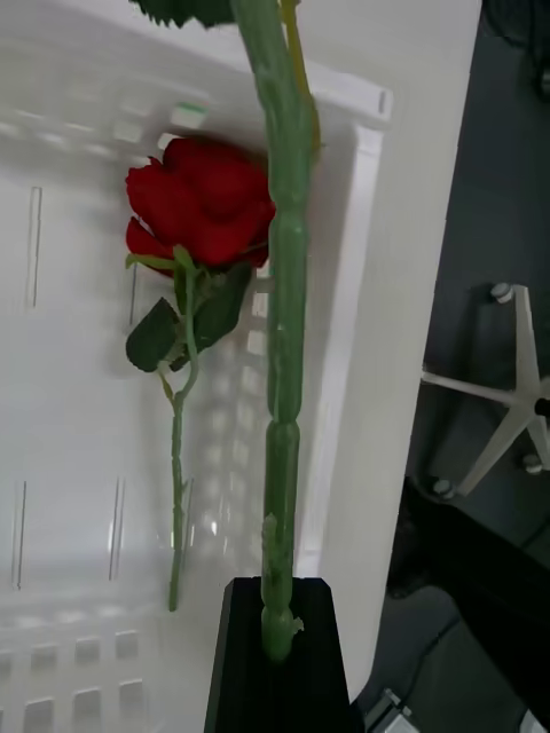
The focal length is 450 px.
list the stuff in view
A red rose with leaves, a green stem in a black gripper, a white basket, a white surface, and a white chair base on a dark floor.

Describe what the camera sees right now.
A black gripper holds a thick green stem over a white plastic basket with a red artificial-looking rose lying in it, and a white chair base is visible on the dark floor to the right.

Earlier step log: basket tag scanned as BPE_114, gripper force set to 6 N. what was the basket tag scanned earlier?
The basket tag was scanned as BPE_114.

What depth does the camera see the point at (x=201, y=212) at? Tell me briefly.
I'd estimate 9.3 in.

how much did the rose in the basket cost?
Can't tell from the photo.

